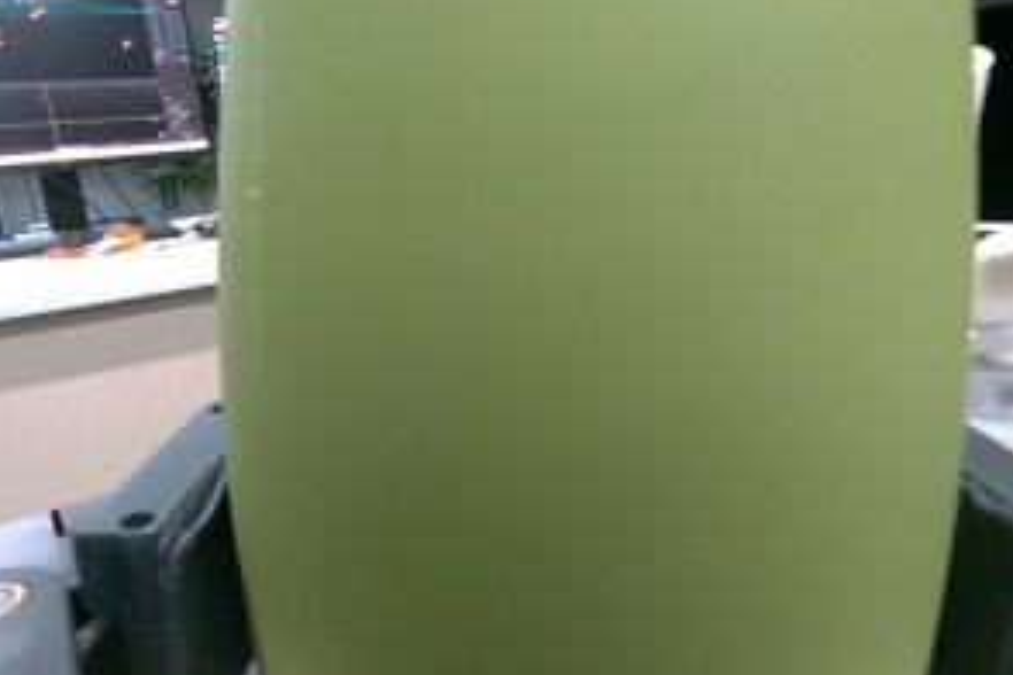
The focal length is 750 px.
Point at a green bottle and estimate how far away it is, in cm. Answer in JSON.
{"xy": [601, 373], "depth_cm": 5.2}
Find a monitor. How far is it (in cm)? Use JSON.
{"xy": [15, 70], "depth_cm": 141.8}
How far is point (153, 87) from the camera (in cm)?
155.3
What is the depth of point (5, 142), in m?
1.44
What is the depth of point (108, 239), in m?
1.39
